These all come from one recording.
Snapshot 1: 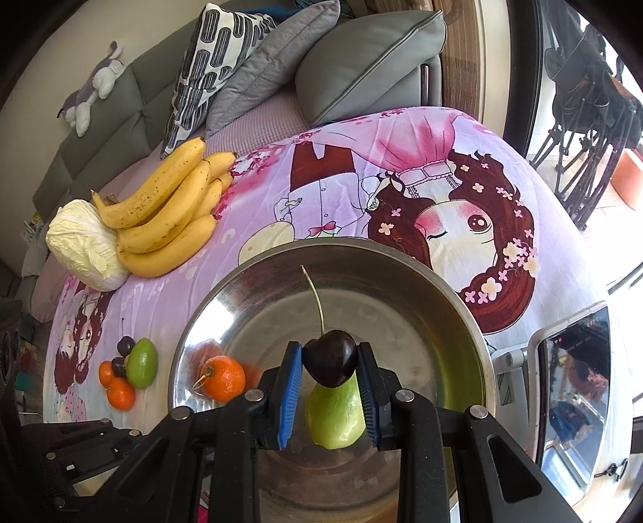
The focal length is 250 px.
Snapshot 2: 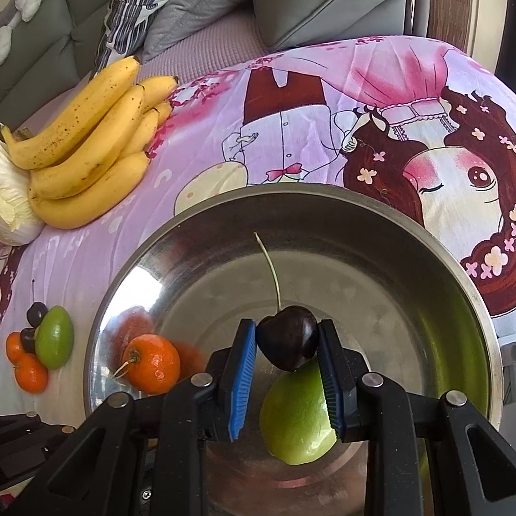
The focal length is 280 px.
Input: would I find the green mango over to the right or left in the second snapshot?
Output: Left.
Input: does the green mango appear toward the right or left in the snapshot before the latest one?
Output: Left.
